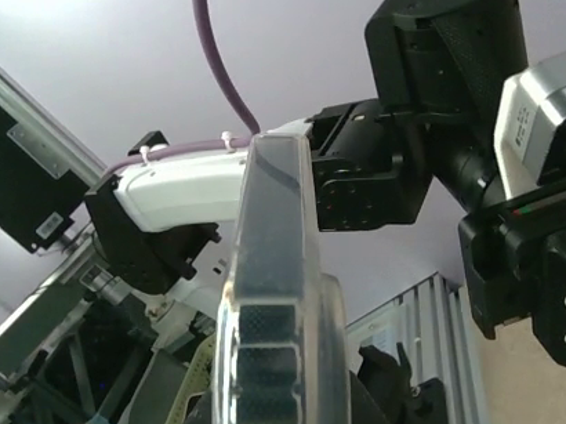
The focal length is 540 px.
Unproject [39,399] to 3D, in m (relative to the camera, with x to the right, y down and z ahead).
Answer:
(-1.433, 1.103, 3.164)

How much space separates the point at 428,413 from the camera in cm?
61.8

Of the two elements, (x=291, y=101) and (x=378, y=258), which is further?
(x=378, y=258)

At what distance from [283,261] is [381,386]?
20.07 inches

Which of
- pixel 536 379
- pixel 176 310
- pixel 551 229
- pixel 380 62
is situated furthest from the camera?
pixel 176 310

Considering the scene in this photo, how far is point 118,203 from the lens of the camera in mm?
449

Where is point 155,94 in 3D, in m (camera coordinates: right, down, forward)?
(-0.187, -0.171, 0.789)

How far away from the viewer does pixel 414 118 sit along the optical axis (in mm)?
292

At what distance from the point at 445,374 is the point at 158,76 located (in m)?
0.558

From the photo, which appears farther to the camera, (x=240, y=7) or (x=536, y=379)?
(x=240, y=7)

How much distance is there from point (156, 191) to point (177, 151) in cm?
3.6

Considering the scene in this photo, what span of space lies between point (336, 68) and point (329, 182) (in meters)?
0.431

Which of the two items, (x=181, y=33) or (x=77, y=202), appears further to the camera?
(x=77, y=202)

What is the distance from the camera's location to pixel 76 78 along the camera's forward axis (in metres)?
0.804

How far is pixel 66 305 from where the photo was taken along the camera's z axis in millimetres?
974

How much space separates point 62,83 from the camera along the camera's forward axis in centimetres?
81.3

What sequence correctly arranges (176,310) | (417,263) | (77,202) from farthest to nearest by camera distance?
1. (176,310)
2. (77,202)
3. (417,263)

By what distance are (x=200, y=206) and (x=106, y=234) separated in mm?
112

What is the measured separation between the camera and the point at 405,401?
1.862 feet

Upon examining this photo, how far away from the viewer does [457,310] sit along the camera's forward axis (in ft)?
2.429

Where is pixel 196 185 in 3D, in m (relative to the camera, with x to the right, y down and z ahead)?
(-0.064, -0.020, 0.405)

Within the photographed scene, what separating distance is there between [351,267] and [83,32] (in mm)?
532

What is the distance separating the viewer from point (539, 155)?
0.610ft
